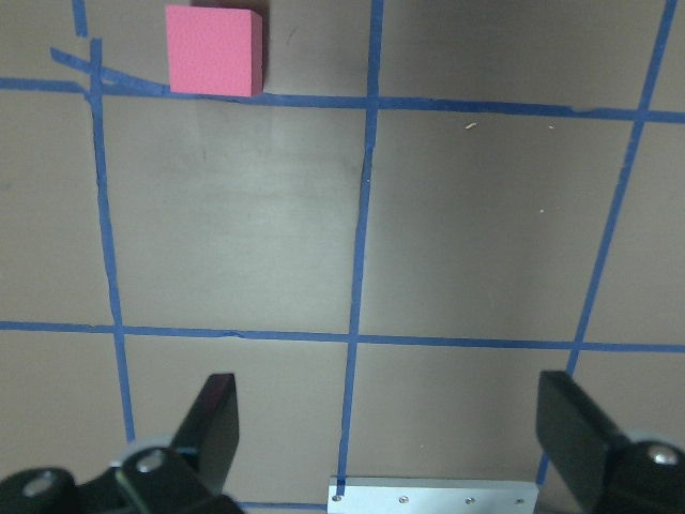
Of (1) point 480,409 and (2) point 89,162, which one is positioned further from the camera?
(1) point 480,409

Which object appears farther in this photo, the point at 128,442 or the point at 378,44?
the point at 128,442

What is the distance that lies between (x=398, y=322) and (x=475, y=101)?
8.97 inches

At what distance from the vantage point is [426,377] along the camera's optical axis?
1.788ft

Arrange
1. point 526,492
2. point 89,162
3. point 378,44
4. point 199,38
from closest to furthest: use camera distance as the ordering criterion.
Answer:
point 199,38, point 378,44, point 89,162, point 526,492

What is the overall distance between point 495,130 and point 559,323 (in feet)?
0.719

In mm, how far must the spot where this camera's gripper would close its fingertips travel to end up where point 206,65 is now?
294

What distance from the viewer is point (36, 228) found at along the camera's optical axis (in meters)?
0.465

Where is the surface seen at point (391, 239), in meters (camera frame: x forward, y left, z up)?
(0.481, -0.038, 0.016)

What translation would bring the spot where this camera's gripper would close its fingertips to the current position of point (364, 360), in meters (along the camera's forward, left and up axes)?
(0.376, -0.003, -0.073)

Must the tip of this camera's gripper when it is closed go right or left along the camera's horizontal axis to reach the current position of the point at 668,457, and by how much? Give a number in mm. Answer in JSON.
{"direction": "right", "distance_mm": 49}

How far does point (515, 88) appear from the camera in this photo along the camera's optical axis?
0.430m

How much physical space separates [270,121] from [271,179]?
0.051m

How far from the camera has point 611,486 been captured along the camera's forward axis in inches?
3.18

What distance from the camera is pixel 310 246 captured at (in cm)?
48.2

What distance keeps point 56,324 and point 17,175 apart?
15.5cm

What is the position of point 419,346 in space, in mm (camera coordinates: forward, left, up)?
(530, -72, -96)

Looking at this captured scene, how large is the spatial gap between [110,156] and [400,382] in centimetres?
36.5

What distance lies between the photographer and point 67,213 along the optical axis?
0.461 meters

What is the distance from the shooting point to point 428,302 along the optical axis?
0.510 m

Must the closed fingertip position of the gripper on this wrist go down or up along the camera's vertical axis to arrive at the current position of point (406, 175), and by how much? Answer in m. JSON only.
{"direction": "up", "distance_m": 0.112}

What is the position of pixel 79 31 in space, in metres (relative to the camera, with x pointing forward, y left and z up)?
(0.401, 0.218, 0.180)

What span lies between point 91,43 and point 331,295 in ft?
0.989

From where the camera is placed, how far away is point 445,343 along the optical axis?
0.529 meters

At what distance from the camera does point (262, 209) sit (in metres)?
0.465

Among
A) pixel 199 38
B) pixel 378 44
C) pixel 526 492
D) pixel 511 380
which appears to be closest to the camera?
pixel 199 38

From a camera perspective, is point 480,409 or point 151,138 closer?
point 151,138
